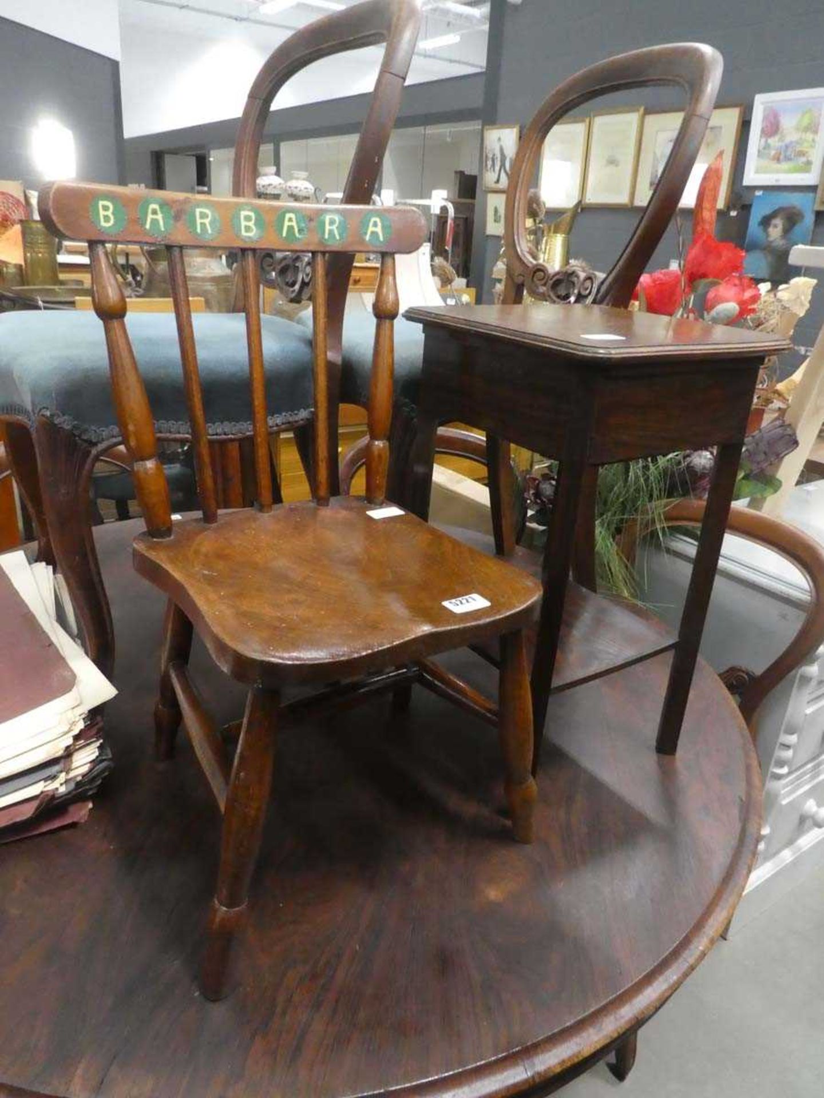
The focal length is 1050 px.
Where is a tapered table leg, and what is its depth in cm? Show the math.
Location: (554, 589)
Edge pixels: (532, 771), (571, 459)
Apparent size = sqrt((571 - 532)**2 + (771 - 459)**2) = 314 px
Physical size ~ 25.0 cm
Depth = focal length * physical size / apparent size = 1050 * 25.0 / 314 = 83.6 cm
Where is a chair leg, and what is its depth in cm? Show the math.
Location: (240, 836)
Edge pixels: (211, 998), (266, 691)
Apparent size = sqrt((266 - 211)**2 + (998 - 691)**2) = 312 px
Physical size ~ 21.0 cm
Depth = focal length * physical size / apparent size = 1050 * 21.0 / 312 = 70.7 cm
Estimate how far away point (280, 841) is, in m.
0.850
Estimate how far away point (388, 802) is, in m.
0.903
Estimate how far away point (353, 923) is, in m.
0.777
